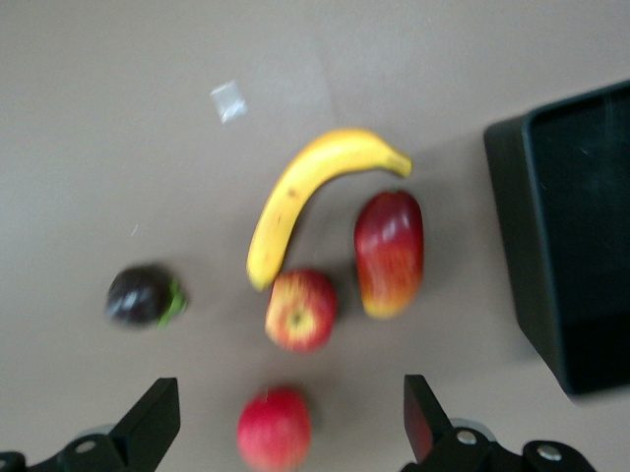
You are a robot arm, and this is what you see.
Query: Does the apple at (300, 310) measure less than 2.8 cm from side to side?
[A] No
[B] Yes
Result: [A]
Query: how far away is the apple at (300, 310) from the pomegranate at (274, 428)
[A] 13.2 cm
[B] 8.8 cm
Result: [A]
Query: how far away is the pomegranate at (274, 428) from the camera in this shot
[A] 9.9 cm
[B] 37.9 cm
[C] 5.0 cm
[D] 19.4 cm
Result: [B]
